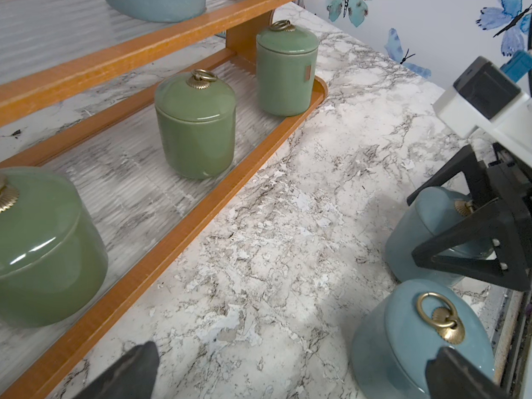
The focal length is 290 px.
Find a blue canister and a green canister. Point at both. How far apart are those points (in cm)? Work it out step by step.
Blue canister: pixel (421, 320), depth: about 18.5 cm
Green canister: pixel (5, 239), depth: about 15.1 cm
Offset in the image plane: about 24.0 cm
Depth offset = 18.5 - 15.1 = 3.4 cm
Straight-line distance = sqrt(offset in the image plane^2 + depth offset^2) = sqrt(24.0^2 + 3.4^2) = 24.2 cm
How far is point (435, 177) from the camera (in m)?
0.29
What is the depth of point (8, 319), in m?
0.18
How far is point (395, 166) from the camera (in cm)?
42.1
